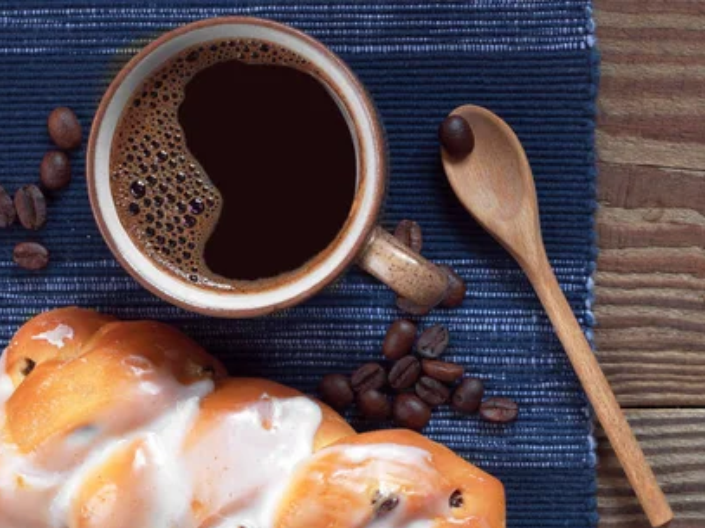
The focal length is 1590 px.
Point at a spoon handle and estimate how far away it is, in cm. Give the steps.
Pixel: (601, 393)
Edges: (536, 265), (664, 521)
Apparent size = sqrt((664 - 536)^2 + (521 - 265)^2) = 286 px
Physical size: about 8.4 cm
Distance = focal length * physical size / apparent size = 1590 * 8.4 / 286 = 46.7 cm
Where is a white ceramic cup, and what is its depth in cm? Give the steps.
Pixel: (316, 267)
Edges: (108, 90), (444, 291)
Apparent size = sqrt((444 - 108)^2 + (291 - 90)^2) = 392 px
Physical size: about 10.4 cm
Distance = focal length * physical size / apparent size = 1590 * 10.4 / 392 = 42.2 cm
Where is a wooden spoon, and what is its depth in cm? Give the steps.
Pixel: (518, 231)
Edges: (459, 109), (660, 525)
Apparent size = sqrt((660 - 459)^2 + (525 - 109)^2) = 462 px
Physical size: about 13.4 cm
Distance = focal length * physical size / apparent size = 1590 * 13.4 / 462 = 46.1 cm
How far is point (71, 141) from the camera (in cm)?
46.3
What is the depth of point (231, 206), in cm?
43.7
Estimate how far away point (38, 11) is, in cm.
46.7
